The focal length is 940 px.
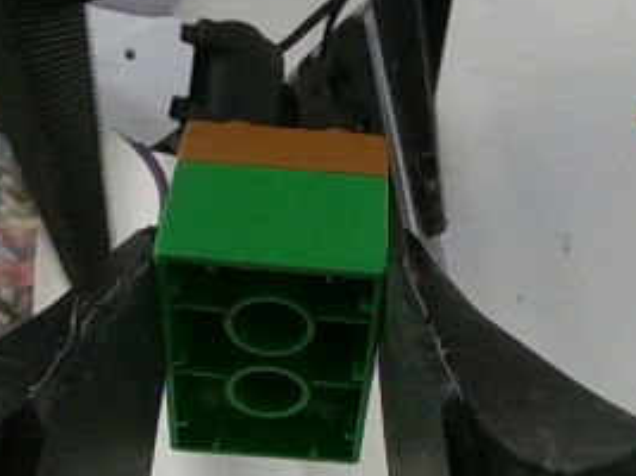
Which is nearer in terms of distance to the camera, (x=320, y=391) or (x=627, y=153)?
(x=320, y=391)

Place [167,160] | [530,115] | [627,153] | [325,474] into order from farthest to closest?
1. [325,474]
2. [167,160]
3. [530,115]
4. [627,153]

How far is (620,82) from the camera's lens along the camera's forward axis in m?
0.472

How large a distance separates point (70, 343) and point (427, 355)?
3.6 cm

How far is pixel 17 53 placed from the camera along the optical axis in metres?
0.148

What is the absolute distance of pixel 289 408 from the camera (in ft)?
0.487

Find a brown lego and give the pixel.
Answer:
(284, 148)

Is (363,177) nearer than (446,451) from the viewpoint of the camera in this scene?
No

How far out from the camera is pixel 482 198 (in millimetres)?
540

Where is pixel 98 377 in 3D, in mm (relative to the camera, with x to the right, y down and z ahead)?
(-22, 14, 96)

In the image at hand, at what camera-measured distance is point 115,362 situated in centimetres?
10.4

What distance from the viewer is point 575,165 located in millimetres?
488

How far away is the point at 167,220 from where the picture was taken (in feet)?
0.430

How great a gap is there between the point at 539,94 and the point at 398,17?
15.27 inches

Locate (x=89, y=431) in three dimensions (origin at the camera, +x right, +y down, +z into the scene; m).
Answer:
(-0.022, 0.018, 0.092)

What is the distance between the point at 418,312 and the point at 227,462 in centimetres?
62.5

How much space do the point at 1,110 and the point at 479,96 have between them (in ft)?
1.431

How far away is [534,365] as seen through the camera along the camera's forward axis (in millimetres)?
92

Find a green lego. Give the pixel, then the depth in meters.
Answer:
[270, 327], 0.144 meters
